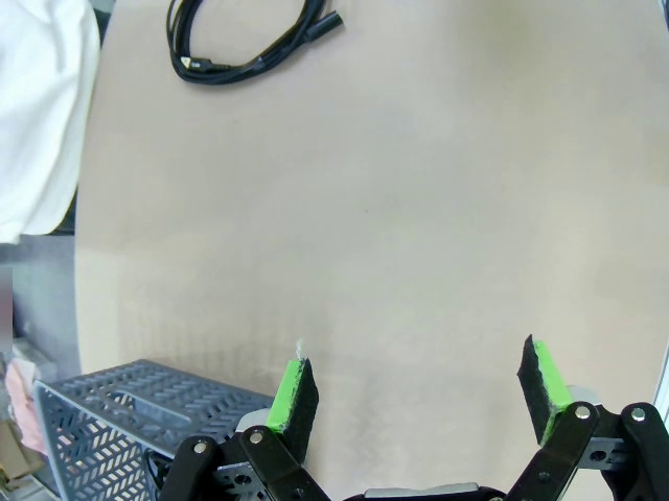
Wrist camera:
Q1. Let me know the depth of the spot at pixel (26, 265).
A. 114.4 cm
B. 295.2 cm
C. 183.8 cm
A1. C

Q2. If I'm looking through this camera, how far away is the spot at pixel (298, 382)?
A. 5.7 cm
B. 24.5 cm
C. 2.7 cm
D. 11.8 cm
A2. D

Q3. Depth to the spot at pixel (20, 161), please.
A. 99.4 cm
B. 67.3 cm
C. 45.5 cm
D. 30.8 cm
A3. D

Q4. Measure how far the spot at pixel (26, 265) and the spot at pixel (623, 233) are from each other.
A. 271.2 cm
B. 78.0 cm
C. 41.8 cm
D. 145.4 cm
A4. A

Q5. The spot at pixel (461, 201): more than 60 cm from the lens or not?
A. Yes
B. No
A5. B

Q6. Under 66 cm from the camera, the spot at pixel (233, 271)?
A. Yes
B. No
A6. A

